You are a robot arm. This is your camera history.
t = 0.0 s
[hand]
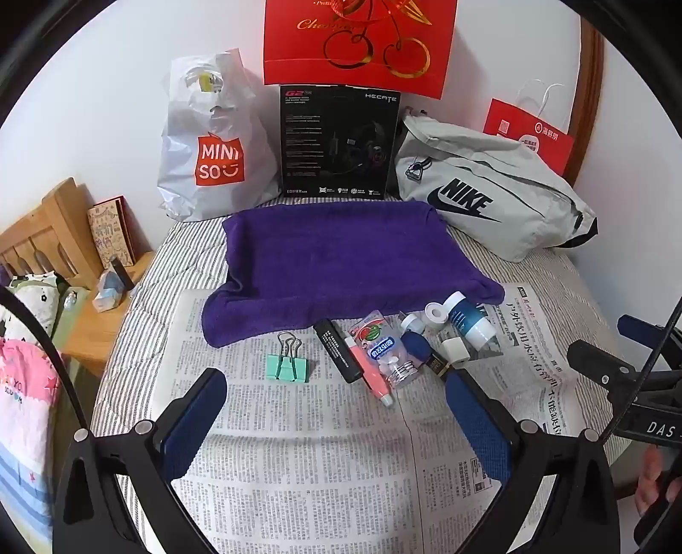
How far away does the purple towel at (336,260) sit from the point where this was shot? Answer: 0.374m
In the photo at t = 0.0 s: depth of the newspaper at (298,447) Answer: 0.200m
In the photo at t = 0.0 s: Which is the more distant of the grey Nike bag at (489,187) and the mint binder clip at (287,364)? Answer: The grey Nike bag
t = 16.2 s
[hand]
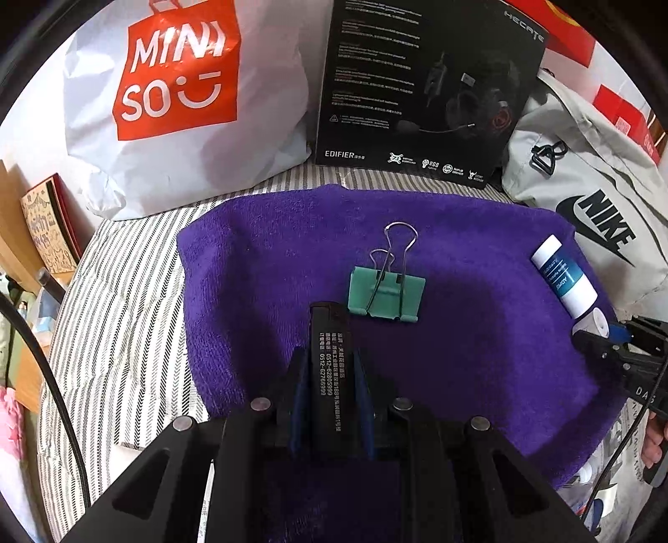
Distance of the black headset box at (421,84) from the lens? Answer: 0.159m
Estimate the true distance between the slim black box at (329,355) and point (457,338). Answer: 0.080m
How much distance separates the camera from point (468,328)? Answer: 0.144m
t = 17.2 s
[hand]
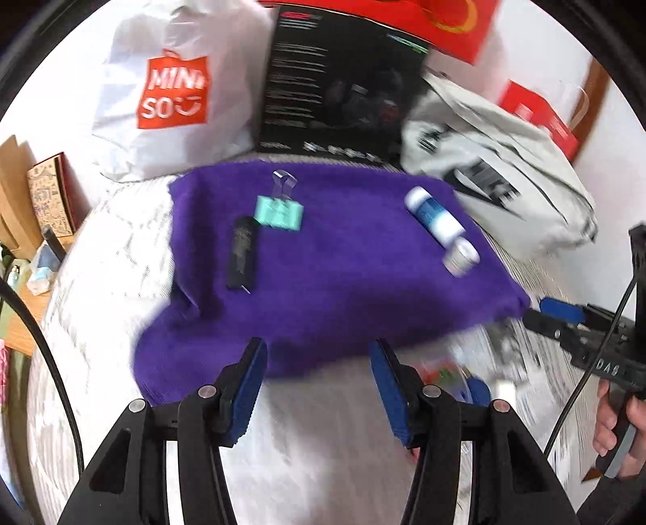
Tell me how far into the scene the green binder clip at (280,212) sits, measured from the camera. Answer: 0.233m
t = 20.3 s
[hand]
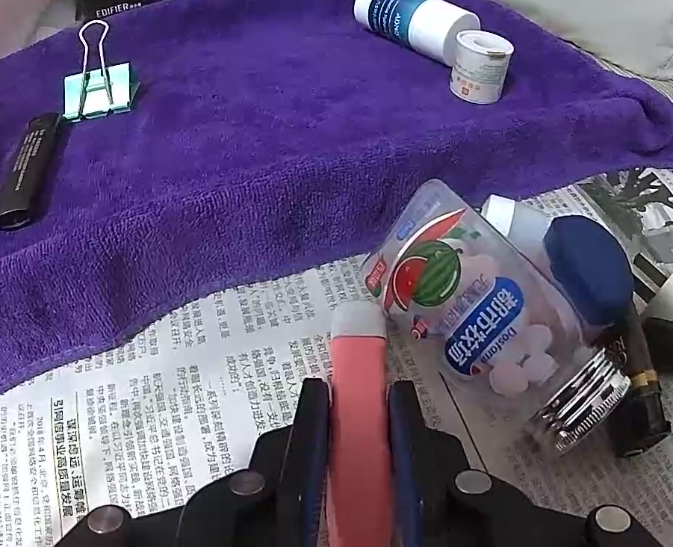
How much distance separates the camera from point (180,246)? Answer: 0.128m
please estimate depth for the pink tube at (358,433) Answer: 0.109m
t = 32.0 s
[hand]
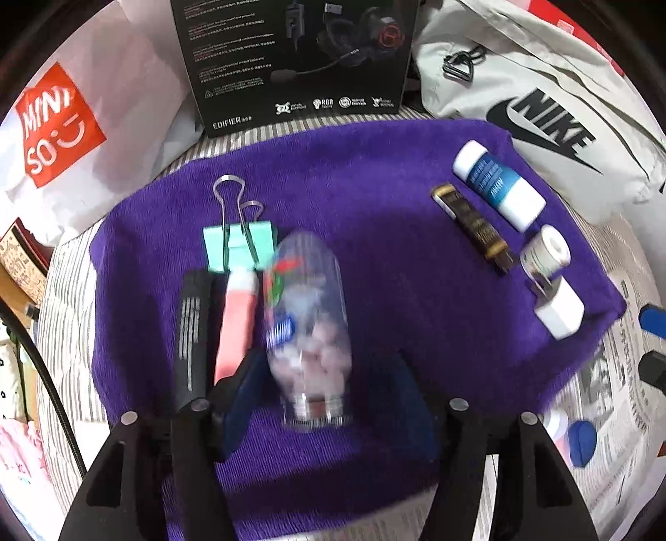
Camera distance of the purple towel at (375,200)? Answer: 0.163m
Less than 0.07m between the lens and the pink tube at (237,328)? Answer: No
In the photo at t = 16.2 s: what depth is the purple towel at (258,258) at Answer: 0.142m
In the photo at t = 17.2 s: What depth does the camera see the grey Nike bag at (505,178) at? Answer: 0.264m
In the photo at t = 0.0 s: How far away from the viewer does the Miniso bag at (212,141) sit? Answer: 0.323m
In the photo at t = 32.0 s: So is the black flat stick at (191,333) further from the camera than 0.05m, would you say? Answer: Yes
